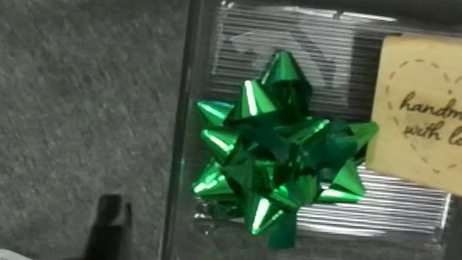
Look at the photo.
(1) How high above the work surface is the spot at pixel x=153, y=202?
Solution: 0.0 centimetres.
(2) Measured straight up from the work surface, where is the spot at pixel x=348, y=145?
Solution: 2.7 centimetres.
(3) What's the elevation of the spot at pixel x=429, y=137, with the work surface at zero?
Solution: 3.7 centimetres.
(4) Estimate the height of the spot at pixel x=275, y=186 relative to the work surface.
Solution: 2.8 centimetres.
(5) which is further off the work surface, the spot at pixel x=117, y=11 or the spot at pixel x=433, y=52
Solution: The spot at pixel x=433, y=52.
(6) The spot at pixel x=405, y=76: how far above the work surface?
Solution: 3.1 centimetres.
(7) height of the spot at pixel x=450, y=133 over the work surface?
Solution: 4.1 centimetres.
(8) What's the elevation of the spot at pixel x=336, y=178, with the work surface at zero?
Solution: 2.5 centimetres.
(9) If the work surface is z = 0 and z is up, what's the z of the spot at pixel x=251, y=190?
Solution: 2.6 centimetres.
